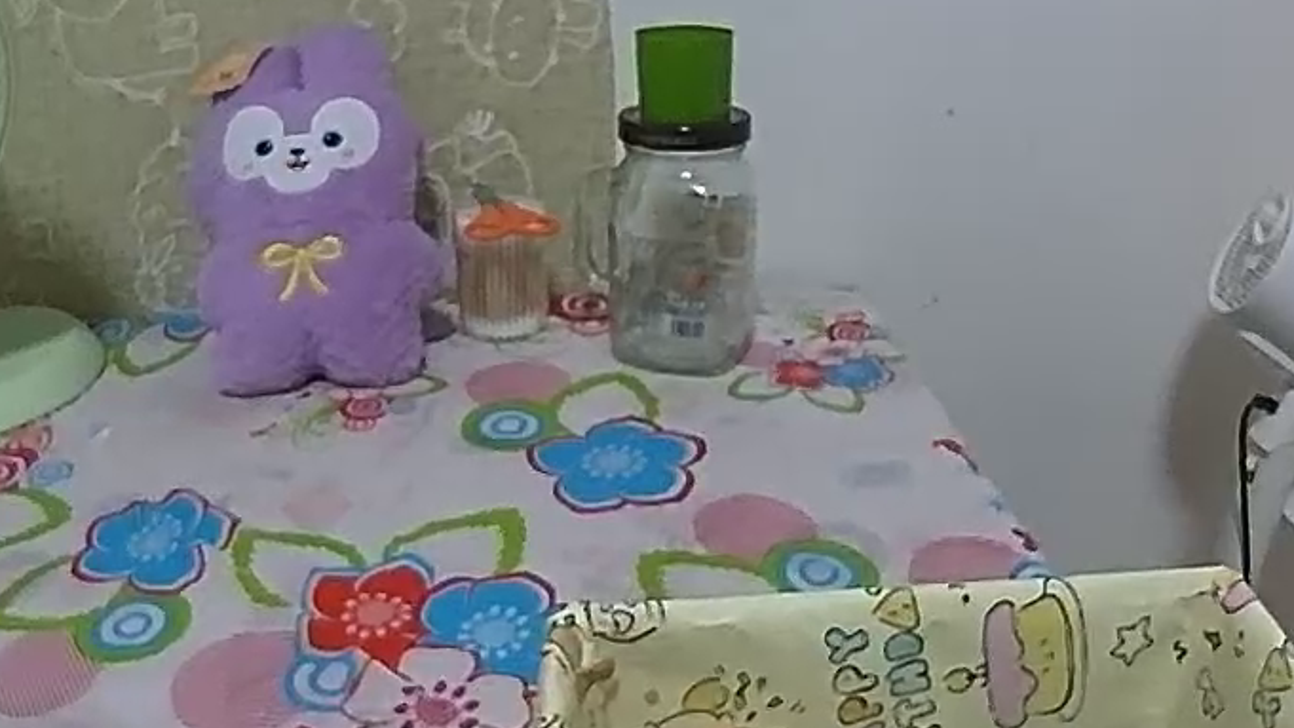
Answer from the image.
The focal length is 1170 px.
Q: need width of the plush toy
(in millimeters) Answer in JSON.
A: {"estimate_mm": 126}
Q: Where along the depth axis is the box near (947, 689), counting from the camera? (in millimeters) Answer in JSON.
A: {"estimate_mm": 302}
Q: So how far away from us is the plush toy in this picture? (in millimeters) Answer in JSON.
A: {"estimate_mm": 629}
